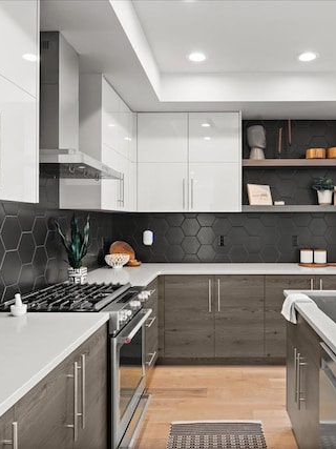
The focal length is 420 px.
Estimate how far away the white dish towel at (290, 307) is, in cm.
228.7
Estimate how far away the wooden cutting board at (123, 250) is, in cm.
420.7
